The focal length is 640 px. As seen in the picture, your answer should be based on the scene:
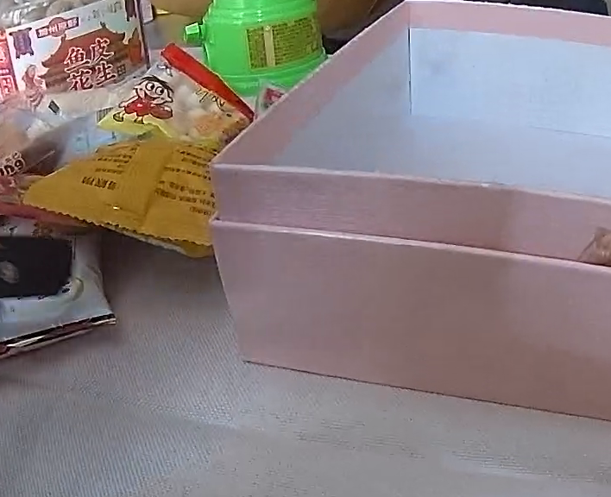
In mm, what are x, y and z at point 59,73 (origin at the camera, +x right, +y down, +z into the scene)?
(-164, -118, 393)

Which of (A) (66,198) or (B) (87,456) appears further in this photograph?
(A) (66,198)

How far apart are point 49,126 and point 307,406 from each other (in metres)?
0.190

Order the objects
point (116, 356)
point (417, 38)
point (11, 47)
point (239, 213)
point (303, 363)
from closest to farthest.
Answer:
point (239, 213), point (303, 363), point (116, 356), point (417, 38), point (11, 47)

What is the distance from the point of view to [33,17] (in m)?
0.374

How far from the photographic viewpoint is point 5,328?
0.208 m

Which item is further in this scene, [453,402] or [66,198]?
[66,198]

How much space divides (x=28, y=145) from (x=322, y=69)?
138 mm

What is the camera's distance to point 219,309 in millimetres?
221

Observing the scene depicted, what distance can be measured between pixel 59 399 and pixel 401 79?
8.45 inches

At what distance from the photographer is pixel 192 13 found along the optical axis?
174.3cm

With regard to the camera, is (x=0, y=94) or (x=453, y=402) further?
(x=0, y=94)

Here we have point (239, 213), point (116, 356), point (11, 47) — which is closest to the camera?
point (239, 213)

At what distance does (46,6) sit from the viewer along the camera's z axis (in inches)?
14.71

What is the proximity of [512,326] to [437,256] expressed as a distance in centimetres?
2.7

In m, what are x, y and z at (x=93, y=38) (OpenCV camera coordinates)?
(-0.143, -0.141, 0.394)

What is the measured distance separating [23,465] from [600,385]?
0.168m

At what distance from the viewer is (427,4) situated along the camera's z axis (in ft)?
0.998

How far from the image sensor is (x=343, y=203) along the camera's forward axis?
0.505ft

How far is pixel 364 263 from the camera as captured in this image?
6.23 inches

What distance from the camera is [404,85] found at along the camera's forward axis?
12.41 inches

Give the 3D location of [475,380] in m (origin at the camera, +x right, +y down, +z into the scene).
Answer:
(0.046, 0.035, 0.167)
